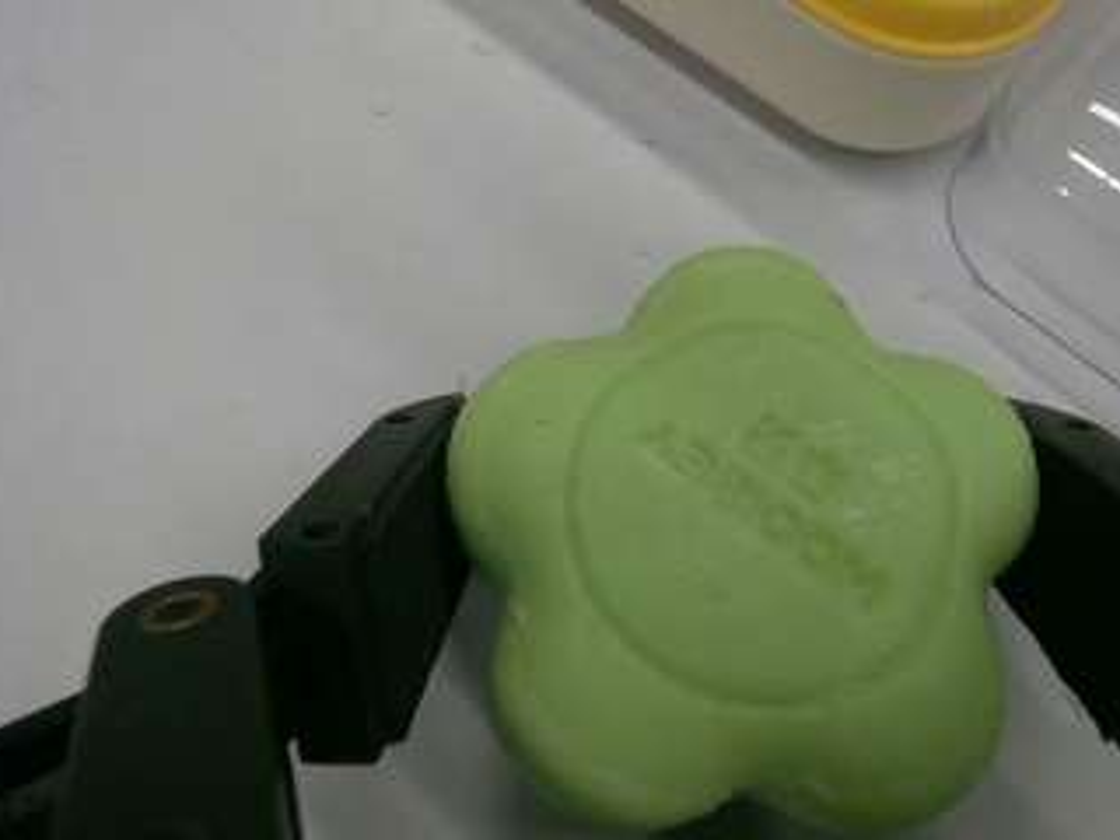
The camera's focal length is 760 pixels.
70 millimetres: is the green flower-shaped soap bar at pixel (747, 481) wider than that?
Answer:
no
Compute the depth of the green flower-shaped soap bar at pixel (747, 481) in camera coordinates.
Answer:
0.065 metres
